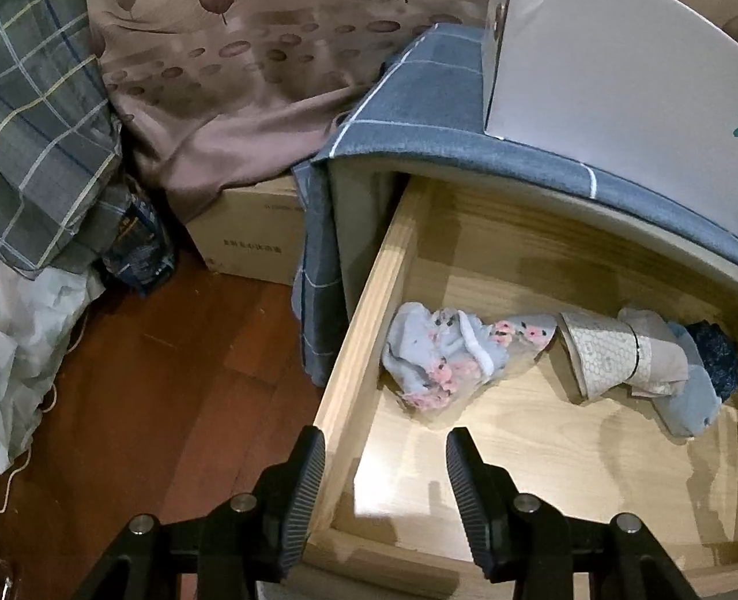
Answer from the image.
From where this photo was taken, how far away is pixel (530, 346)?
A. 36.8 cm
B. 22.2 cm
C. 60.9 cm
B

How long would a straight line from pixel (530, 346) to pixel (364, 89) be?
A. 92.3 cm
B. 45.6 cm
B

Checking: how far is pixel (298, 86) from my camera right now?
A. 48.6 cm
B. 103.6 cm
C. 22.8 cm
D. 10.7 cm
A

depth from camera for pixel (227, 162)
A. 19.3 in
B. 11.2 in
A

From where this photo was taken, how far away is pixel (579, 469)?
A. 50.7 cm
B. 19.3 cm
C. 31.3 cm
B

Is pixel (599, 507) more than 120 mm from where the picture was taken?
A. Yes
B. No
A

